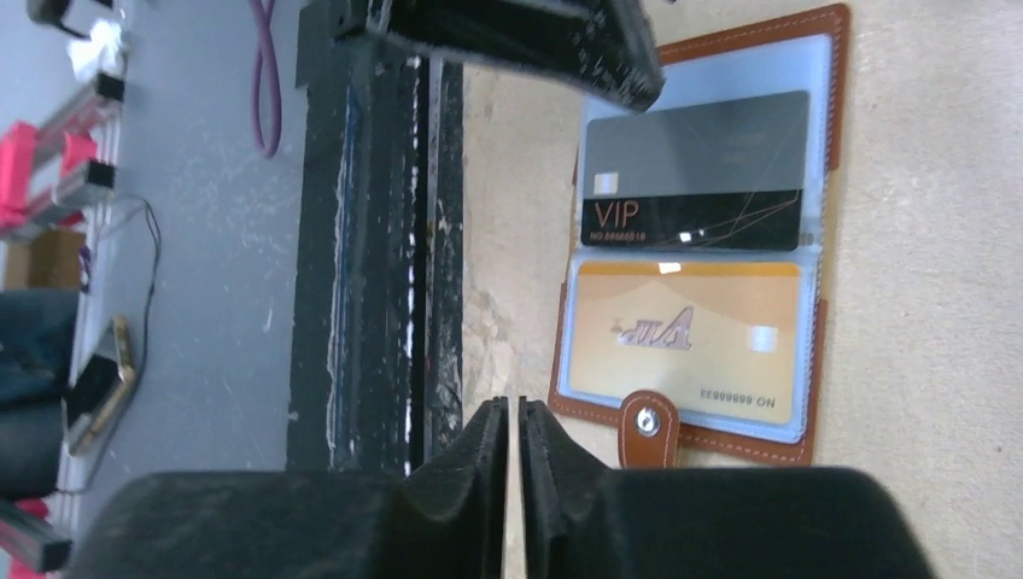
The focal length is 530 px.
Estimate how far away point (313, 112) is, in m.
0.37
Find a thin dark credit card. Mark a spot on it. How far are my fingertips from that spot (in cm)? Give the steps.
Where the fingertips would meet: pixel (514, 389), depth: about 14.8 cm
Thin dark credit card: pixel (694, 169), depth: about 19.4 cm
Forward = object depth - fingertip depth = 19.4 - 14.8 = 4.6 cm
Right of the fingertips: about 6.6 cm
Down from the fingertips: about -7.3 cm
Total distance = sqrt(forward^2 + right^2 + down^2) = sqrt(4.6^2 + 6.6^2 + (-7.3)^2) = 10.9 cm
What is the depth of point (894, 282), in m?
0.17
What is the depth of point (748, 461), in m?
0.18
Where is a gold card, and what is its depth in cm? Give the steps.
Pixel: (683, 326)
Edge pixels: (570, 331), (795, 343)
Size in the image = sqrt((795 - 570)^2 + (343 - 331)^2) = 225 px
True size: about 8.7 cm
Depth = focal length * true size / size in the image = 530 * 8.7 / 225 = 20.5 cm
